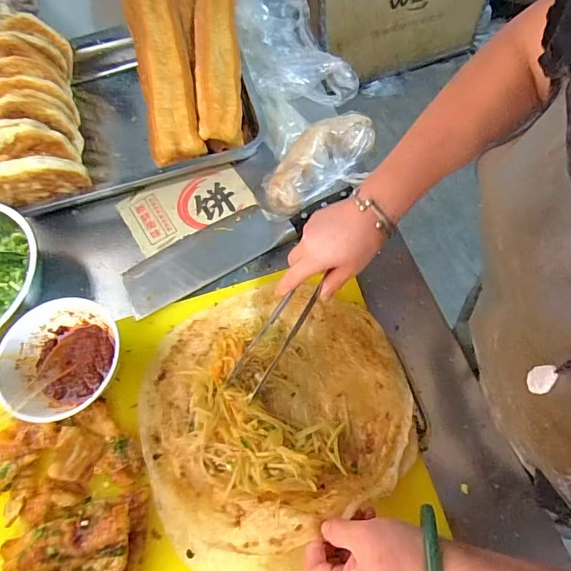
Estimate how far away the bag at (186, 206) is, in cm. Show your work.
Endpoints: (130, 233), (241, 177)
True span: about 17.6 cm
Apparent span = sqrt((241 - 130)^2 + (233 - 177)^2) = 124 px
Focal length: about 420 px
Depth = focal length * true span / apparent span = 420 * 17.6 / 124 = 59.6 cm
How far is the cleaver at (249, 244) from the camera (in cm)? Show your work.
Endpoints: (129, 303), (345, 187)
True span: about 32.4 cm
Apparent span = sqrt((345 - 129)^2 + (303 - 187)^2) = 245 px
Depth = focal length * true span / apparent span = 420 * 32.4 / 245 = 55.5 cm
